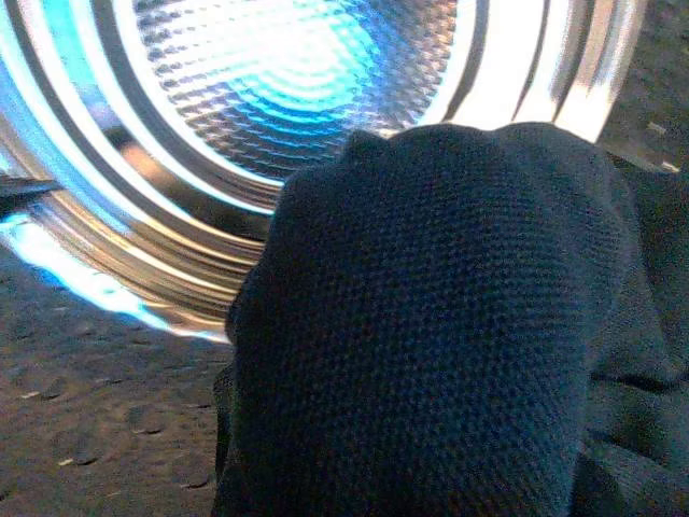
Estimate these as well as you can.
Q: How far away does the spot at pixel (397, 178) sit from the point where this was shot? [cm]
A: 6.2 cm
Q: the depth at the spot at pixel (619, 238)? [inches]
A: 3.1 in
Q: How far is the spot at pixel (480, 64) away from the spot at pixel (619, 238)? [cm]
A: 43.4 cm
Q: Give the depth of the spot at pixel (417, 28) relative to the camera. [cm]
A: 42.5 cm
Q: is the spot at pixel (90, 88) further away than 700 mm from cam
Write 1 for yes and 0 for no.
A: 0
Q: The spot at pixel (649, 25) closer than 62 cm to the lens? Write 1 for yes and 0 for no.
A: 1
